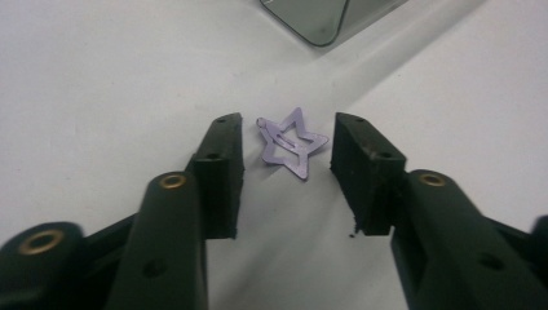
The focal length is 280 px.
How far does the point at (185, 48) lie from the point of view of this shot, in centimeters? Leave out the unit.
13.8
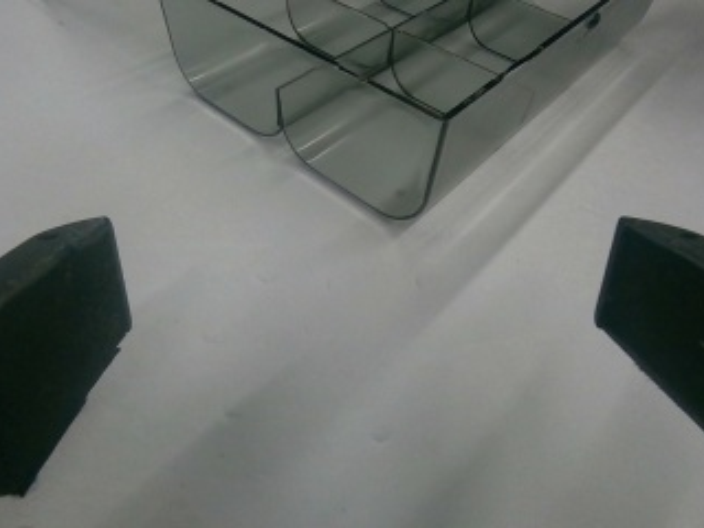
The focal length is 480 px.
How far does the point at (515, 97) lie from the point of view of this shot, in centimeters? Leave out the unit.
15.3
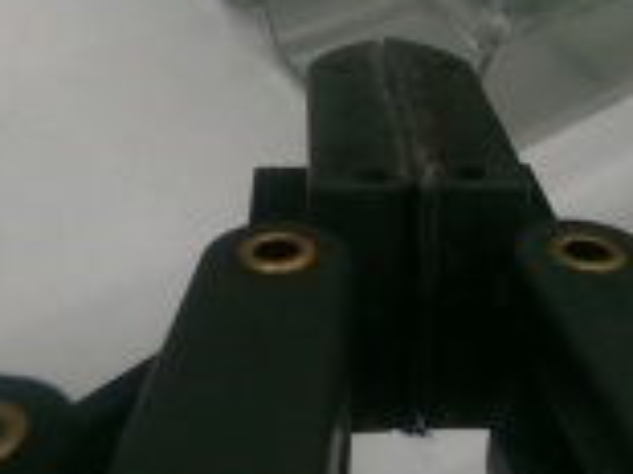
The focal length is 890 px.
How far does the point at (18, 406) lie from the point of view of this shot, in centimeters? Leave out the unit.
6.4
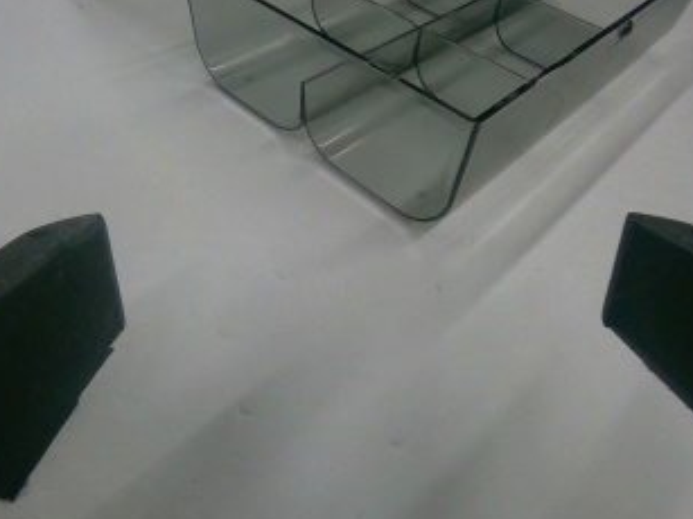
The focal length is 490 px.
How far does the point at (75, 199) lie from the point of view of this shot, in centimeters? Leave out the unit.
15.3
